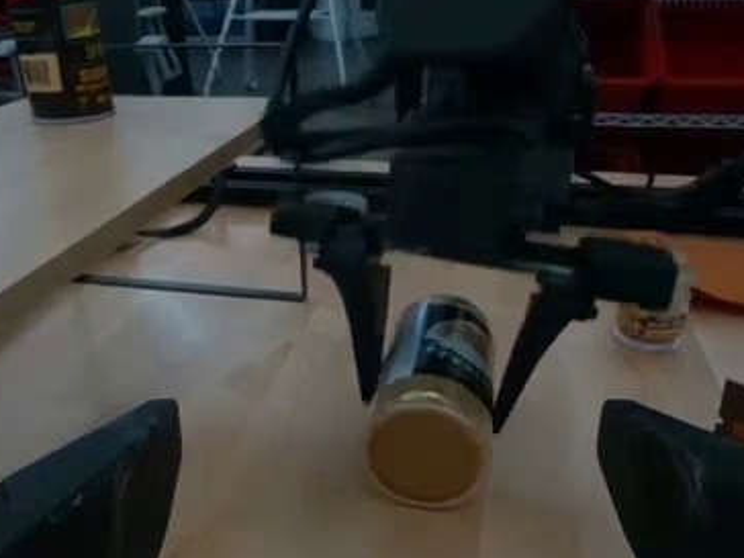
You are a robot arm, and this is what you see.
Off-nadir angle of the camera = 64 deg
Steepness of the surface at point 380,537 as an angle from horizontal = 0 deg
